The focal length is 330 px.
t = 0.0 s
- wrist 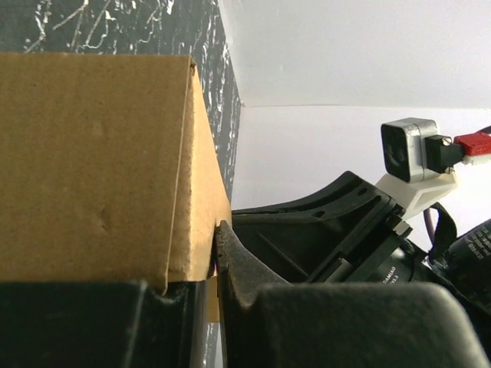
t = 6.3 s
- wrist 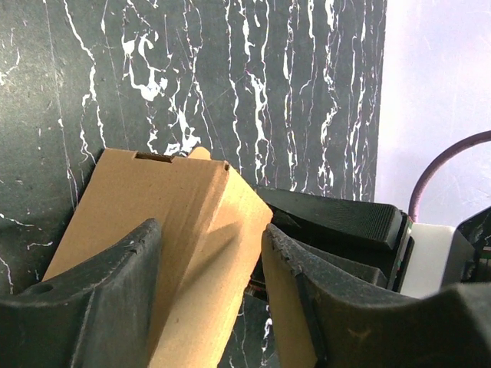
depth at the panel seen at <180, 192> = 14.7 cm
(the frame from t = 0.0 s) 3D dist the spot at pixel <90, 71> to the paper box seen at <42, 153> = 2.5 cm
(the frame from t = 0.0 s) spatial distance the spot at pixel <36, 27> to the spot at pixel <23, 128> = 12.5 cm
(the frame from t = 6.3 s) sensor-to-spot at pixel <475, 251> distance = 16.1 cm
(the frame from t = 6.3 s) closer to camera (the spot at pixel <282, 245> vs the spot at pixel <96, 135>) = the spot at pixel <282, 245>
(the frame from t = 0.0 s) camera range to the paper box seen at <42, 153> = 7.4 cm
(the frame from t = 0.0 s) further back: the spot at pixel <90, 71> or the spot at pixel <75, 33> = the spot at pixel <75, 33>
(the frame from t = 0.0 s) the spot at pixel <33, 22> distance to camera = 16.3 cm
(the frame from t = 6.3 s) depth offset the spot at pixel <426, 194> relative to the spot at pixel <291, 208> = 46.6 cm
